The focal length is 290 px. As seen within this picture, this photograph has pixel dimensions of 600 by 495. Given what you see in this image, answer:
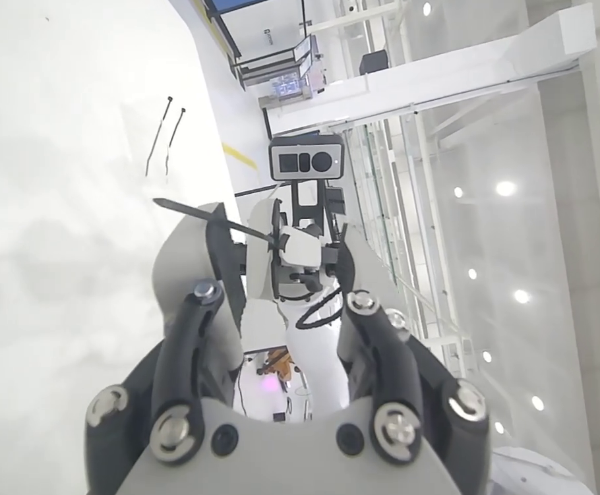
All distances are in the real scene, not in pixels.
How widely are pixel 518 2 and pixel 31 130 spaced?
384.3 cm

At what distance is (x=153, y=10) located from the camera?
1.293ft

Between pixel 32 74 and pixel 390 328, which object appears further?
pixel 32 74

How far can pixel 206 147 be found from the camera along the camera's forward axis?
52.6cm

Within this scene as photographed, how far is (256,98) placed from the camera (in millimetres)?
3322

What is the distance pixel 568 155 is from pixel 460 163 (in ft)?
3.78

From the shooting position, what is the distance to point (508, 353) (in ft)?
13.24

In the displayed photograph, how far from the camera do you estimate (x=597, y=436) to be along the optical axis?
331.5 centimetres

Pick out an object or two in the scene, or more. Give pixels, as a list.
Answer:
- thin black zip tie (213,220)

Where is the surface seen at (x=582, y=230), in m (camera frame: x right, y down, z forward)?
(2.553, -0.199, 2.838)

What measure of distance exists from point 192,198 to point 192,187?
0.074 ft

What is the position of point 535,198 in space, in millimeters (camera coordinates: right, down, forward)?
(2357, -534, 3072)

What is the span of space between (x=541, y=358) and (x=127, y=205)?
4515 mm

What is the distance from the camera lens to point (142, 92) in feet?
1.12

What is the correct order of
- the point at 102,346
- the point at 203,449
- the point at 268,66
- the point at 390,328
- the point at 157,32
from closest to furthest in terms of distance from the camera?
the point at 203,449 < the point at 390,328 < the point at 102,346 < the point at 157,32 < the point at 268,66

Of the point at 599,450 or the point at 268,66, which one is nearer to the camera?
the point at 268,66

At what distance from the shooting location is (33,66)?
195 mm

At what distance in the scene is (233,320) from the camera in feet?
0.30
